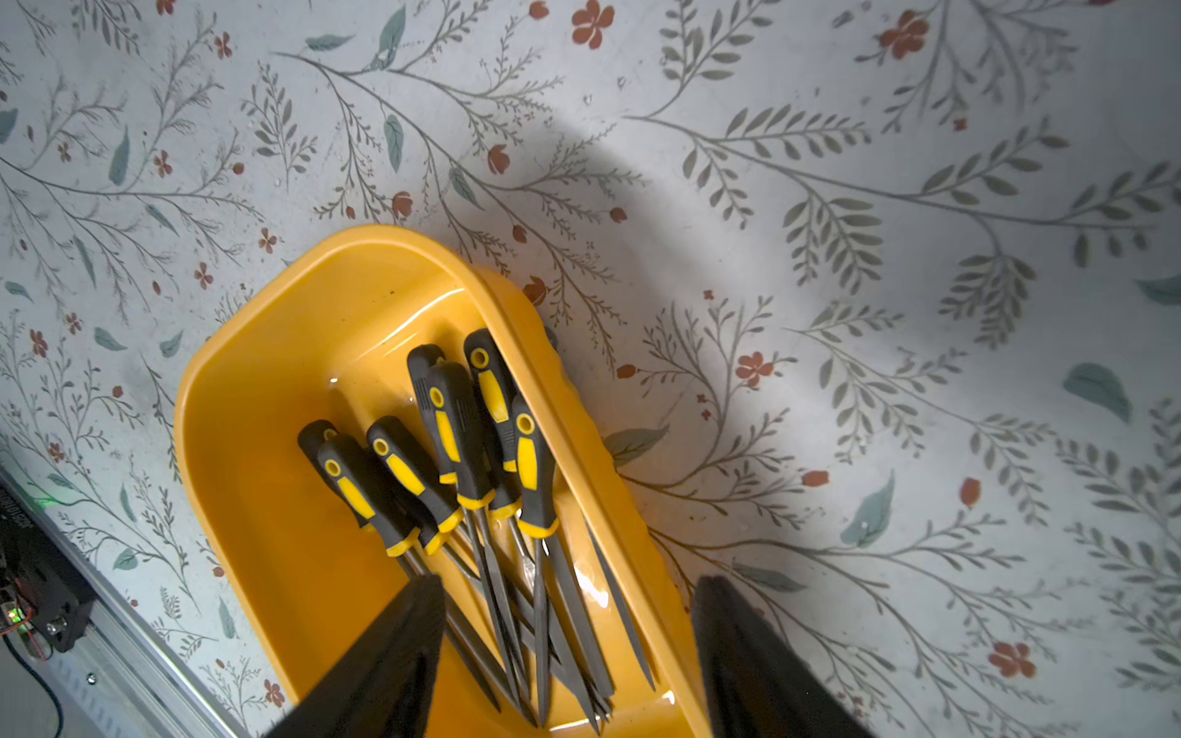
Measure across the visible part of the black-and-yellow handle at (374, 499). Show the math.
Real size ≈ 6.2 cm
Edges: (326, 440), (412, 545)
Apparent size = √((412 − 326)² + (545 − 440)²) = 136 px
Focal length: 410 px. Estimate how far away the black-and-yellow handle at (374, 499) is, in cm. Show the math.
Depth = focal length × real size ÷ apparent size = 410 × 6.2 ÷ 136 = 18.7 cm
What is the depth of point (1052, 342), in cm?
13.9
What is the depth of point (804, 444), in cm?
16.5
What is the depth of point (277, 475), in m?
0.203
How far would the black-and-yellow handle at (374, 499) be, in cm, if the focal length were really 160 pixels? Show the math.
Depth = focal length × real size ÷ apparent size = 160 × 6.2 ÷ 136 = 7.3 cm
